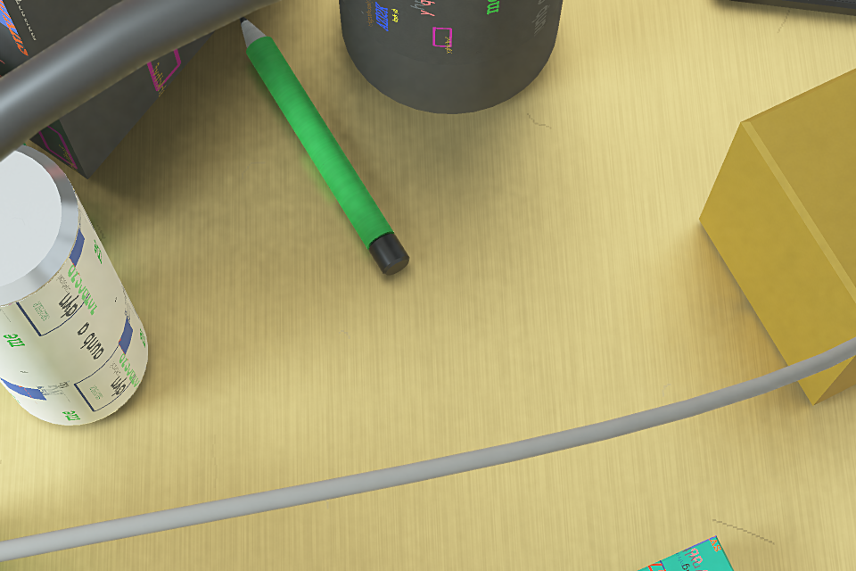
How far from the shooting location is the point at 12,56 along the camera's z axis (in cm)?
52.4

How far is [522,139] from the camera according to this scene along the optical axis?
2.003 feet

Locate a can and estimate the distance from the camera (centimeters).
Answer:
[61,302], 46.6 centimeters

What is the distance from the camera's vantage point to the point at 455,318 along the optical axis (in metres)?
0.584

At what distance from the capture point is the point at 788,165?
1.679 ft

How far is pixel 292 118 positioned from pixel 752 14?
191 mm

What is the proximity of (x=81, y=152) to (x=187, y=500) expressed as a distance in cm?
13.6

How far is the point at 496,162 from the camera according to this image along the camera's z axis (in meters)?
0.607

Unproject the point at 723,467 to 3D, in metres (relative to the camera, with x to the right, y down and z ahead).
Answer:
(0.107, 0.066, 0.565)

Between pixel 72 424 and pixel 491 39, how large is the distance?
0.673 feet

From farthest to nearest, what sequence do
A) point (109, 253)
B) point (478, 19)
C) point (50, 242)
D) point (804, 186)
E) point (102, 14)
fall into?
1. point (109, 253)
2. point (478, 19)
3. point (804, 186)
4. point (50, 242)
5. point (102, 14)

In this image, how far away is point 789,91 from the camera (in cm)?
61.9

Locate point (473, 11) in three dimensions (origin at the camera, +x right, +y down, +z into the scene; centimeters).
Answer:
(1.6, -9.5, 54.1)

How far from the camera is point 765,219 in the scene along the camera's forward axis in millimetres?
536

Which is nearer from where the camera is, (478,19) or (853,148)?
(853,148)

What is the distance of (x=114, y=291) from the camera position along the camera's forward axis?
51.1 centimetres

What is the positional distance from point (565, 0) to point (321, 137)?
11.8 cm

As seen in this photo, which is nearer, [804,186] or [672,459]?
[804,186]
